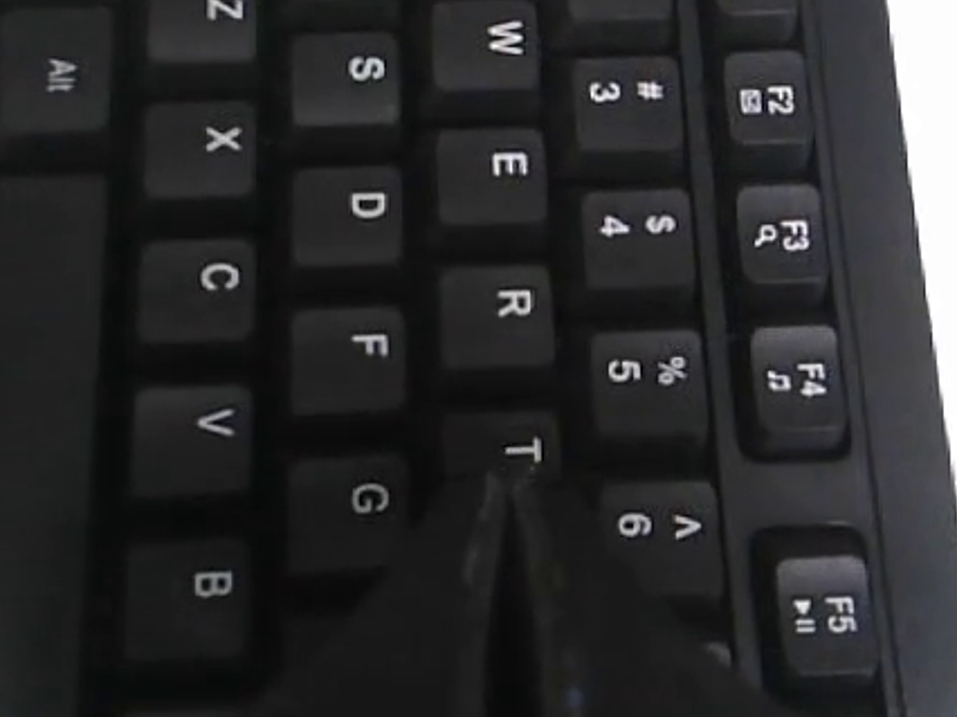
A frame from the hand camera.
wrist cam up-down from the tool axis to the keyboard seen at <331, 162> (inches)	1.5 up
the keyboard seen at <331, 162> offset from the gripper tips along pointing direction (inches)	1.9
